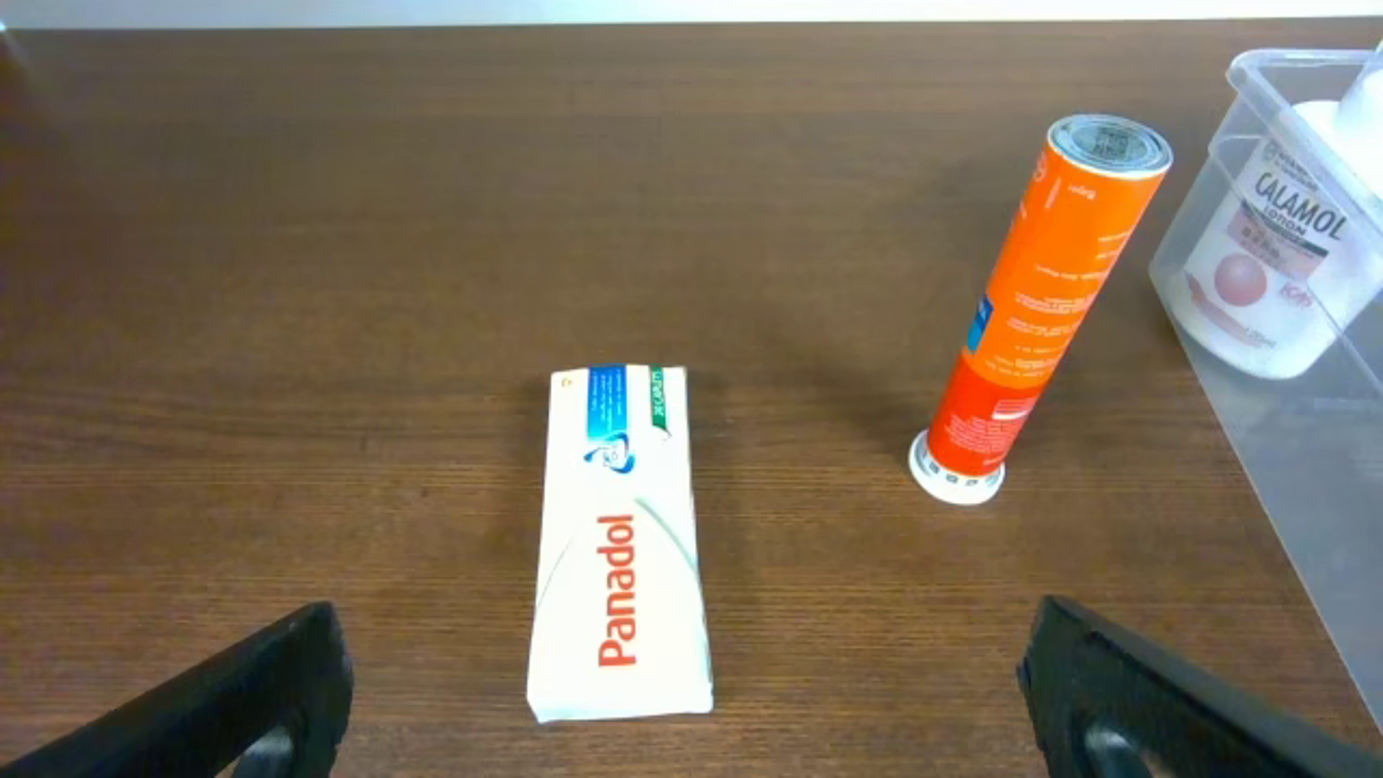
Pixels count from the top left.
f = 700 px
- How far off is the white bottle from whoever took this picture? Tell me briefly.
- 26.6 centimeters or so.
- Tell me if the white Panadol box would slide into a 3.5 centimeters opening without touching the sides.
- No
- Range to the white Panadol box? Answer in a sentence.
- It's roughly 19.9 centimeters from the lens.
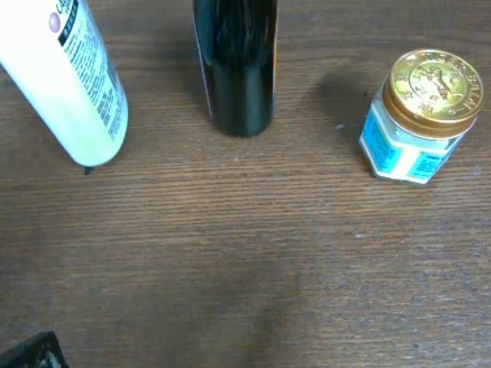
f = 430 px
- How far off is the container at (427,103) from whoever took this picture? Tell me briefly.
- 16.3 centimeters or so.
- Tell me if the container at (427,103) would slide into a 8 centimeters opening without touching the sides.
- Yes
- Range to the white bottle? Answer in a sentence.
- It's roughly 12.9 centimeters from the lens.
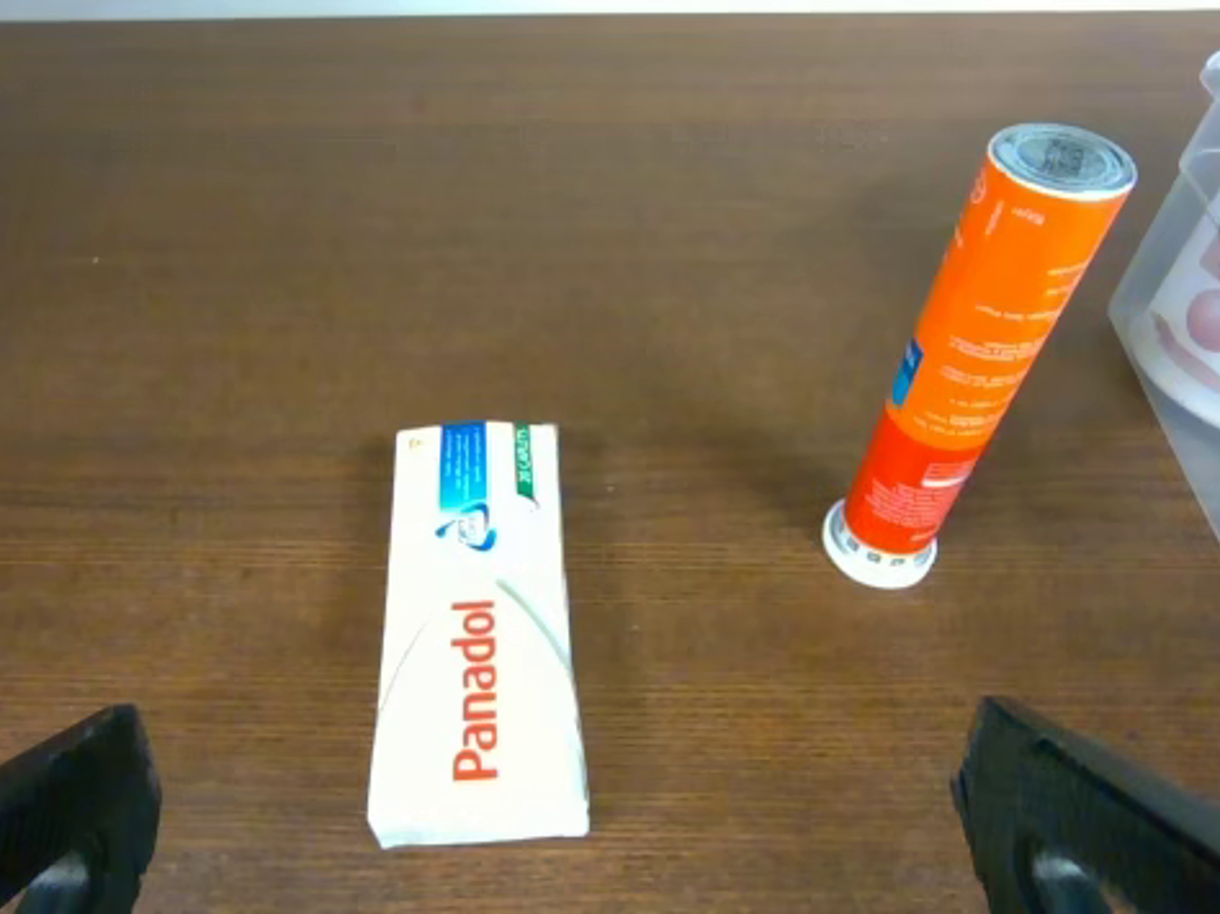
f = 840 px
- How far off is the white Panadol box from whoever took this picture? Tell me briefly.
- 19.8 centimeters or so.
- Range to the white cap at (886,570)? Answer in a sentence.
- It's roughly 25.8 centimeters from the lens.
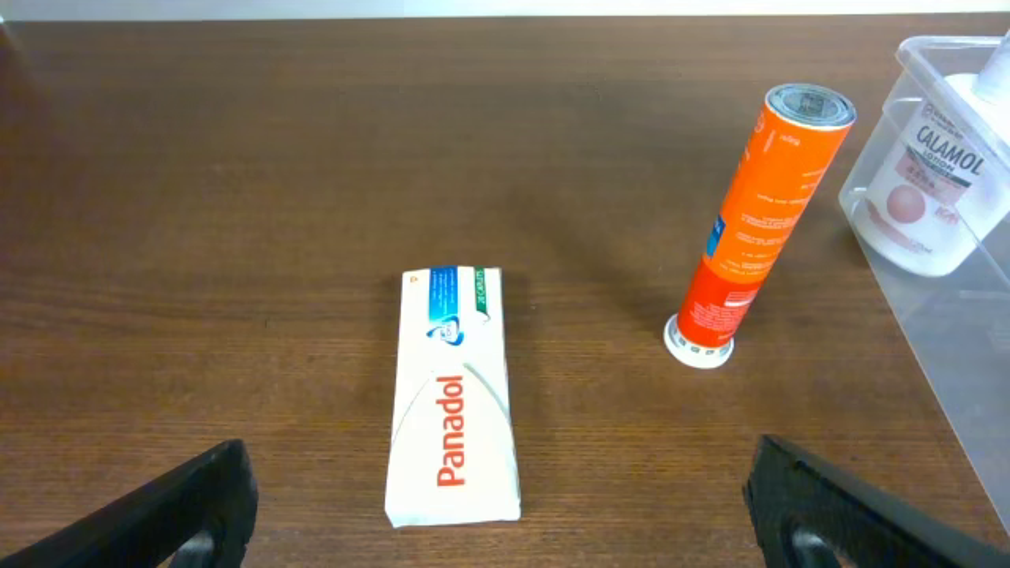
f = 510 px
- How far off is the white cap at (703,357) from whoever took this picture? Tell me briefly.
- 25.8 centimeters or so.
- Range to the white bottle? Answer in a sentence.
- It's roughly 26.4 centimeters from the lens.
